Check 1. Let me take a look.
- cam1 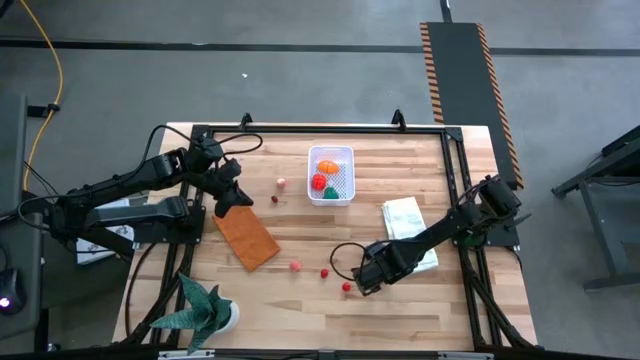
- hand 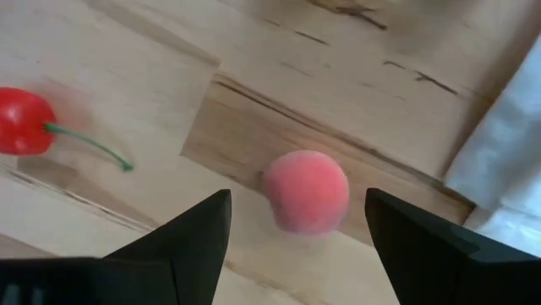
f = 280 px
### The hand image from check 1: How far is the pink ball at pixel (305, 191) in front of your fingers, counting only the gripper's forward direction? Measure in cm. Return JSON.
{"estimate_cm": 0.8}

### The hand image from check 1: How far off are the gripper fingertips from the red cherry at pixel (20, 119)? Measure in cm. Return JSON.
{"estimate_cm": 10.5}

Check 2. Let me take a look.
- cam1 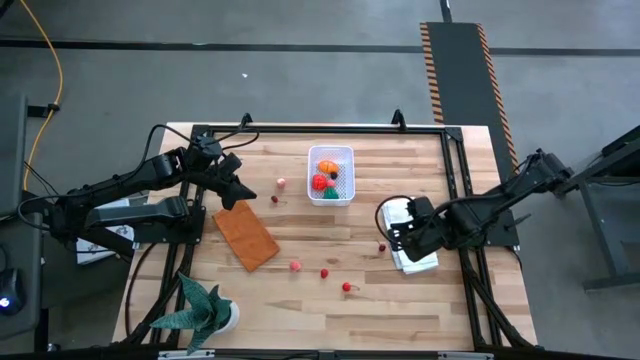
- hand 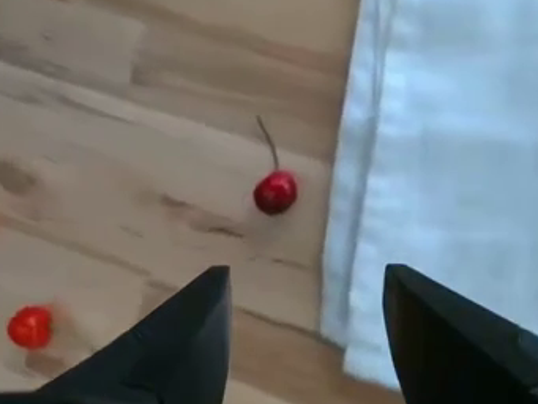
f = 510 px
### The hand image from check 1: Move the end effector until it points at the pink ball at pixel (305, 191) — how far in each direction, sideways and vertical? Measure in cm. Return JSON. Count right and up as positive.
{"right_cm": 0.2, "up_cm": 0.0}

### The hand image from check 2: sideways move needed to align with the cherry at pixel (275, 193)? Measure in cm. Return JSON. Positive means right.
{"right_cm": -0.6}

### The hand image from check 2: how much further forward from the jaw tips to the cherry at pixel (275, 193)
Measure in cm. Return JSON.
{"estimate_cm": 15.0}

